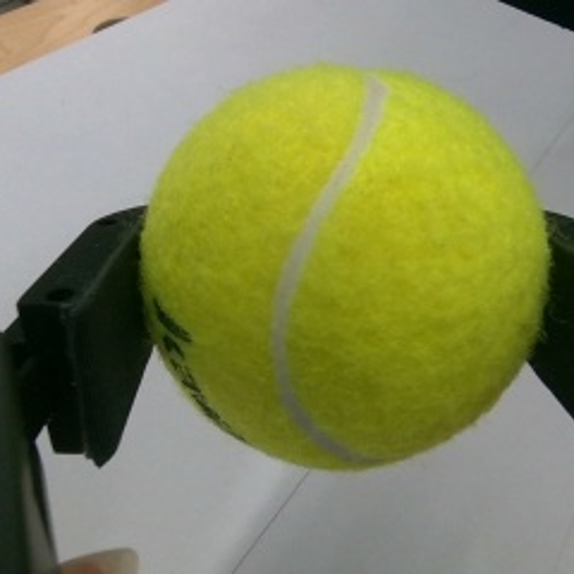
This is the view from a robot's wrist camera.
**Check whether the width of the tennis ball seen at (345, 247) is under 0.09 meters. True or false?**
true

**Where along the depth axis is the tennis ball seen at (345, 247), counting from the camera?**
Somewhere near 5.6 centimeters.

